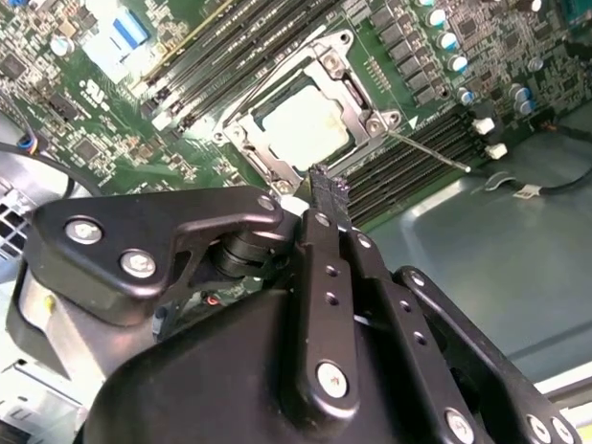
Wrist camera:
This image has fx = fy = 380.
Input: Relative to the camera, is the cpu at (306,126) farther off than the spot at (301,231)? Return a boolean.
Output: true
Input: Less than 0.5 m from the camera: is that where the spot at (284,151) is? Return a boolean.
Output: true
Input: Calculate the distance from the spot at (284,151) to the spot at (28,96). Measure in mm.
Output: 157
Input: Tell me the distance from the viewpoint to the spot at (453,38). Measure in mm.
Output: 202
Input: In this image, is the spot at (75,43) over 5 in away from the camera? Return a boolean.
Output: true
